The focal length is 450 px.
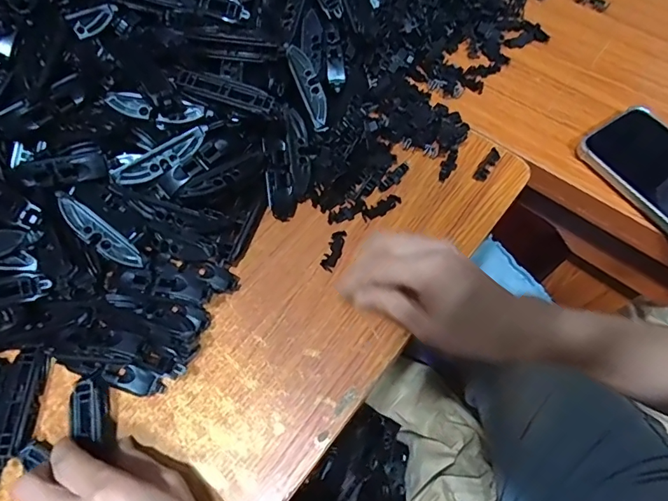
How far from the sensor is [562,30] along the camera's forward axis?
1.568 feet

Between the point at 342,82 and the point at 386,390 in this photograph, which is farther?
the point at 386,390

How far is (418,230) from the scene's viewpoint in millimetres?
373

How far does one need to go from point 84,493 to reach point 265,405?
119mm

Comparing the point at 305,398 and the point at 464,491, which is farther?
the point at 464,491

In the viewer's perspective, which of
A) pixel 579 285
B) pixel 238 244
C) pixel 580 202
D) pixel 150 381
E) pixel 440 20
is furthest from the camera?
pixel 579 285

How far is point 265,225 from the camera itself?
0.385 meters

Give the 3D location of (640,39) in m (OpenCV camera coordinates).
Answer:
(0.324, -0.223, 0.480)

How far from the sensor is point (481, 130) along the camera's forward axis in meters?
0.424

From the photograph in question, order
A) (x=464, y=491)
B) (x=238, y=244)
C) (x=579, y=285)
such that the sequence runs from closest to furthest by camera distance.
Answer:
(x=238, y=244), (x=464, y=491), (x=579, y=285)

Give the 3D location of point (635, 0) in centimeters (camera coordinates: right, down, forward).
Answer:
(33.5, -27.7, 50.4)

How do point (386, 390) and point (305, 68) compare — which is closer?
point (305, 68)

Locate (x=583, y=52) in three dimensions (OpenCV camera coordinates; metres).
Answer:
(0.258, -0.205, 0.471)

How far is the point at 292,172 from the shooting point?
0.379m

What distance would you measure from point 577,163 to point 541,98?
8.0 cm

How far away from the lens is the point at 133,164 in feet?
1.123

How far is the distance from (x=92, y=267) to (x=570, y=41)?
0.507 metres

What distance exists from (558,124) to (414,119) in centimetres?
14.0

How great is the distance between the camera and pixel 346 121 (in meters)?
0.386

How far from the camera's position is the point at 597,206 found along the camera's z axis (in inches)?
15.68

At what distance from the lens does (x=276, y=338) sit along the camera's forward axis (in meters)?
0.344

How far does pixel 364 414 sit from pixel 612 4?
0.603 meters

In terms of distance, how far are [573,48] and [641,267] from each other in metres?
0.236
